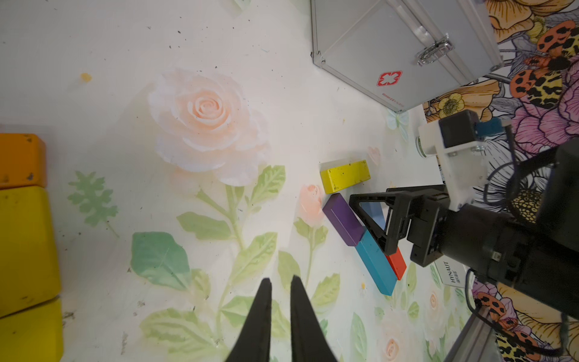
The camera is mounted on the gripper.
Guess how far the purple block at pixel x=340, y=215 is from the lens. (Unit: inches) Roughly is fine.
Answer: Roughly 10 inches.
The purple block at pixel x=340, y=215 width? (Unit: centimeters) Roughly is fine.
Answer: Roughly 3 centimeters.
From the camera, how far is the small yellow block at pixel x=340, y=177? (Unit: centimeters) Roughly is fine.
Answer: Roughly 27 centimeters.
